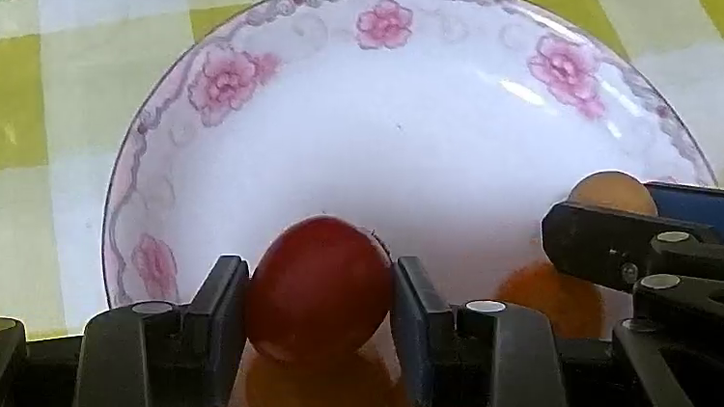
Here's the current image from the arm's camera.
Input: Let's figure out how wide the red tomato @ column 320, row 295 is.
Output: The true width of the red tomato @ column 320, row 295 is 0.028 m.
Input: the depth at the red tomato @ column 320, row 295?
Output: The estimated depth of the red tomato @ column 320, row 295 from the camera is 0.142 m.
